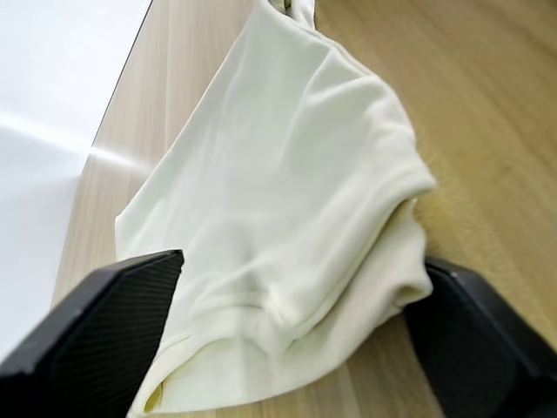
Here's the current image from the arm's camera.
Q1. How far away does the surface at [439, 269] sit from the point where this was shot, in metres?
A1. 0.067 m.

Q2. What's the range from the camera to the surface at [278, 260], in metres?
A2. 0.121 m.

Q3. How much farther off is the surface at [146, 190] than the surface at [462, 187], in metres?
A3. 0.170 m.

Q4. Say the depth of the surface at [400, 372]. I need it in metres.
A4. 0.089 m.

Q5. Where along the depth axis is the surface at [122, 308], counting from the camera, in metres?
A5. 0.066 m.

